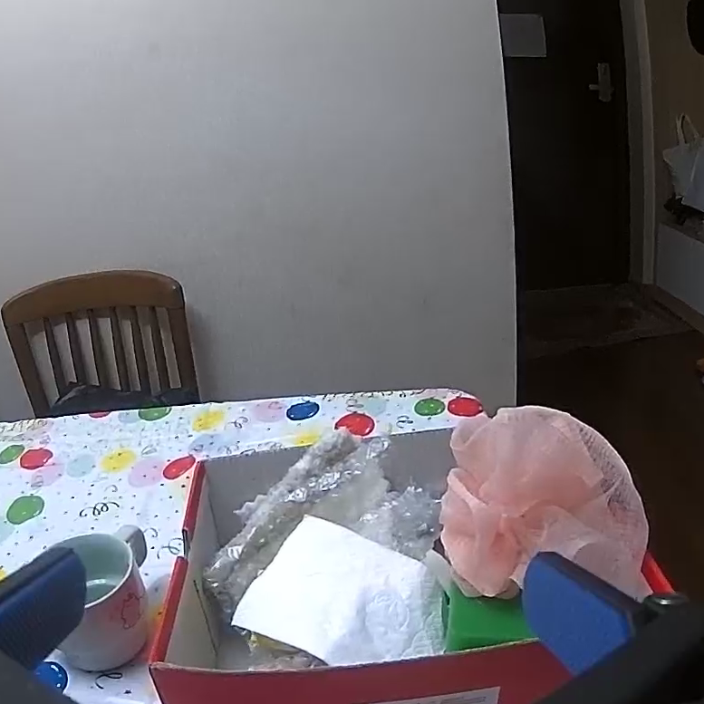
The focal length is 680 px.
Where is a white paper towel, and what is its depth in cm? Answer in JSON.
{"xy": [340, 597], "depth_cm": 35.5}
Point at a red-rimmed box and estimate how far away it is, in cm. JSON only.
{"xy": [446, 699], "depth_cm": 30.5}
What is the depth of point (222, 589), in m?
0.403
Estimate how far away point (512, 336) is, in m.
1.459
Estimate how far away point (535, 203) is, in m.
2.749
